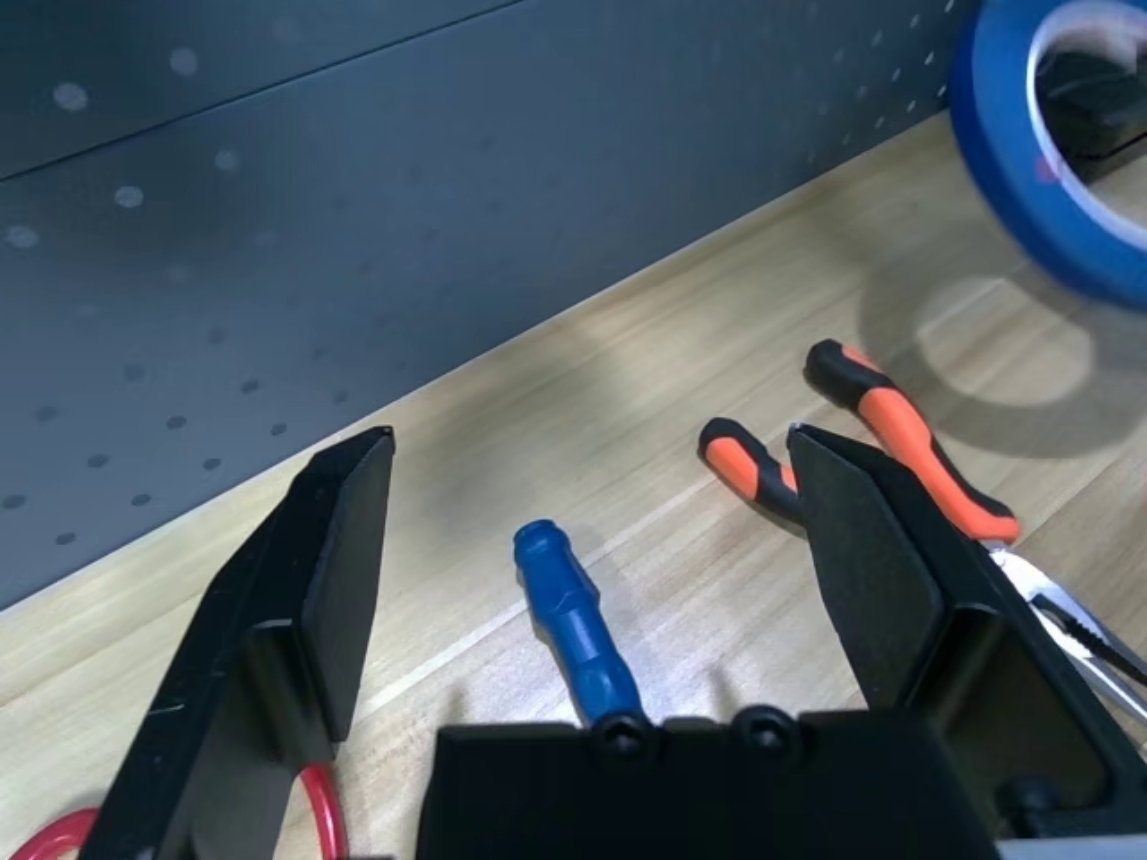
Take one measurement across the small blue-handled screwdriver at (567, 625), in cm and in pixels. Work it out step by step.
True span ≈ 1.7 cm
Endpoints: (548, 635), (600, 610)
Span in pixels = √((600 − 548)² + (635 − 610)²) = 58 px
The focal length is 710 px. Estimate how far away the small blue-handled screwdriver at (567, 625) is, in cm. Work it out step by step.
Distance from the camera = focal length × true span / span in pixels = 710 × 1.7 / 58 = 20.8 cm
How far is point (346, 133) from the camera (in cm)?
18.8
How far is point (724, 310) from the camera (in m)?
0.31
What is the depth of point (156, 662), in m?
0.23
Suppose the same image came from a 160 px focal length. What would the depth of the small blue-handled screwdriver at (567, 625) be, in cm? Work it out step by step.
Distance from the camera = focal length × true span / span in pixels = 160 × 1.7 / 58 = 4.7 cm
